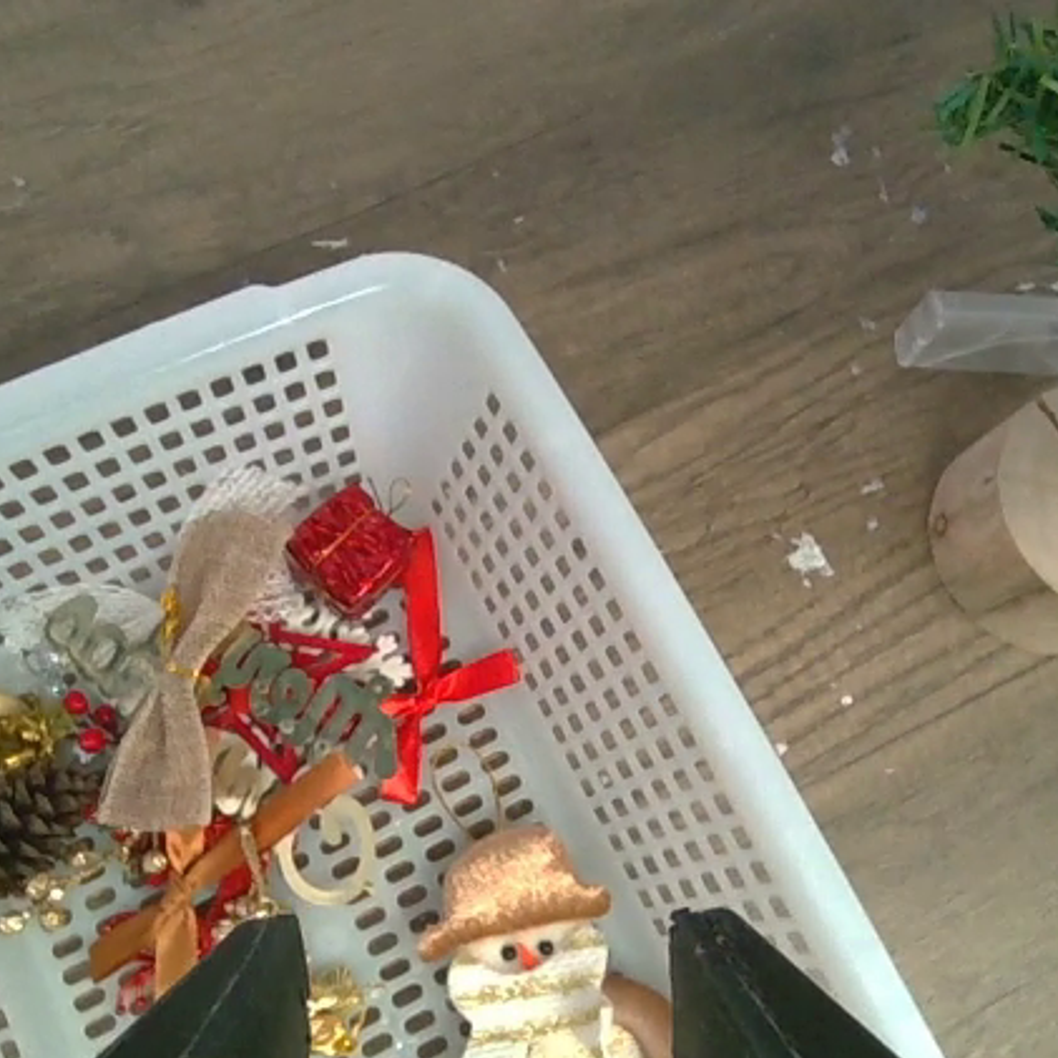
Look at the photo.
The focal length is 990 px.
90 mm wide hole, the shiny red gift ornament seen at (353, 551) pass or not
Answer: yes
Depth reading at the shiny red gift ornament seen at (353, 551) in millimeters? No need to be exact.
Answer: 334 mm
